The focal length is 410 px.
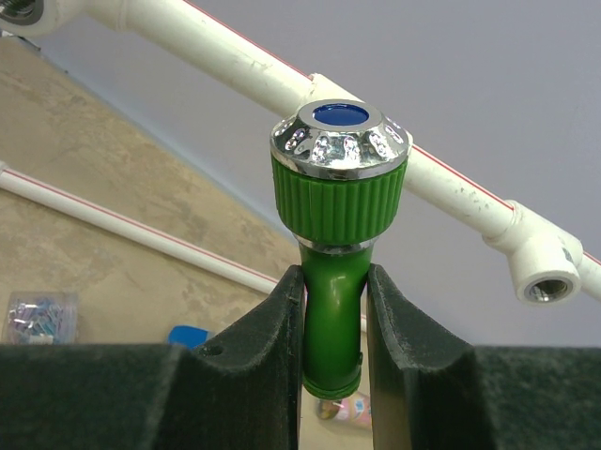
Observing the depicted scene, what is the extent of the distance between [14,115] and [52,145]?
65mm

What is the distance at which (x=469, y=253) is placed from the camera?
2.073 feet

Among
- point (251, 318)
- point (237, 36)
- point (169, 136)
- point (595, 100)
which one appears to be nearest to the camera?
point (251, 318)

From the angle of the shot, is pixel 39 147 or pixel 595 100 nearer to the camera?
pixel 595 100

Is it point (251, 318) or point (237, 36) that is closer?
point (251, 318)

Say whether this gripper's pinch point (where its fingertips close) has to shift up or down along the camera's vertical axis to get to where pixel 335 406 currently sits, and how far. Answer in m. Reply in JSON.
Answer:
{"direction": "down", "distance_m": 0.211}

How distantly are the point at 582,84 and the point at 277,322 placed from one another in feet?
1.735

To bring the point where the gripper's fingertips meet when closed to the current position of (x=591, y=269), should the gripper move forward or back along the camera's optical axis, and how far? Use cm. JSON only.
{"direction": "forward", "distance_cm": 10.2}

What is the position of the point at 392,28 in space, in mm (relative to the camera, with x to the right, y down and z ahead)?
(116, -246, 502)

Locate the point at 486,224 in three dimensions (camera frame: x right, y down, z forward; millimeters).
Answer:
(112, 0, 236)

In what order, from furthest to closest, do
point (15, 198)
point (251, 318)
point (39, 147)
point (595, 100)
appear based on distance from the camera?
point (39, 147) > point (15, 198) > point (595, 100) > point (251, 318)

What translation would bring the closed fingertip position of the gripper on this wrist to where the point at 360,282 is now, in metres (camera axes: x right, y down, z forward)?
(0.006, 0.001, -0.018)

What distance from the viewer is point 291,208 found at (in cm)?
11.5

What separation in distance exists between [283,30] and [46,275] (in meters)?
0.417

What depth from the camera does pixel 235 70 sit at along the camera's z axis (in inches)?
7.51

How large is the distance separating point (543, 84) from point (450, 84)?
110 millimetres

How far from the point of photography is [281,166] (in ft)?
0.359

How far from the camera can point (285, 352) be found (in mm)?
88

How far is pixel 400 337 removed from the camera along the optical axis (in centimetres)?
8.0

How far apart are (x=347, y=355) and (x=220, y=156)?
613 mm

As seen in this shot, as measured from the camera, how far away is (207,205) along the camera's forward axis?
0.671m

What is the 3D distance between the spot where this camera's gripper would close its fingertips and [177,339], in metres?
0.385

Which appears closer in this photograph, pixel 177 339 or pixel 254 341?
pixel 254 341

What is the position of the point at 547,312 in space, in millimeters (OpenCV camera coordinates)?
(412, 147, 639)

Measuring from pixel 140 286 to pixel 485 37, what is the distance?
0.519 meters

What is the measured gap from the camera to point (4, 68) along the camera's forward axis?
2.119ft

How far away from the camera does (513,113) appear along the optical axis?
49.7 cm
